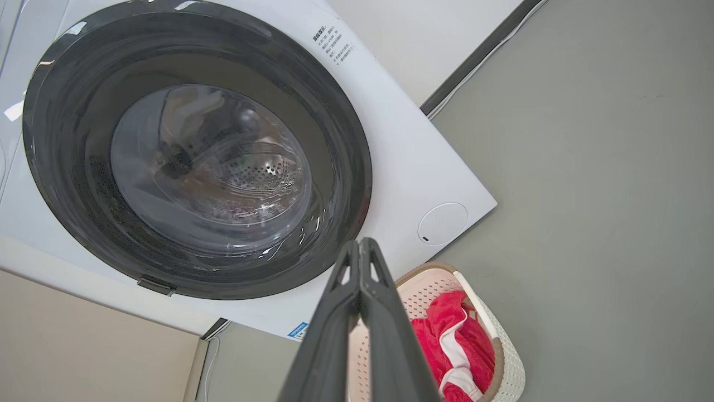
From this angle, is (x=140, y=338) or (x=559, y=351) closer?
(x=559, y=351)

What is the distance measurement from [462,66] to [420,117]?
686 mm

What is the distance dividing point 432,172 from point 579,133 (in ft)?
1.049

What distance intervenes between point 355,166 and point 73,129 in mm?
387

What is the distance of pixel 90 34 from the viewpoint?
286 millimetres

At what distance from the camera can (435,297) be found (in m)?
0.527

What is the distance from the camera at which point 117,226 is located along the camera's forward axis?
0.439 m

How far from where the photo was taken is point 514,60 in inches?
31.92

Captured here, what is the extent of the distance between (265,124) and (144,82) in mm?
157

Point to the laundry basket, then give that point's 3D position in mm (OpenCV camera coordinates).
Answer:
[511, 363], at (187, 171, 334)

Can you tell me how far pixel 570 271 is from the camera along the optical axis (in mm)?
439

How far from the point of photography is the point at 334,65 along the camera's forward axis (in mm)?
373

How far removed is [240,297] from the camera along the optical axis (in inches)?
22.30

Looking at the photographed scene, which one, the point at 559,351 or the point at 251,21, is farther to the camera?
the point at 559,351

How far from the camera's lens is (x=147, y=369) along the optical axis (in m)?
1.292

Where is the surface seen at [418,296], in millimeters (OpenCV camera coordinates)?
(115, 140, 531)

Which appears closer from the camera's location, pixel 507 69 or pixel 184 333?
pixel 507 69

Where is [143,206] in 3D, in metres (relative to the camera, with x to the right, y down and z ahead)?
(-0.360, -0.029, 0.455)
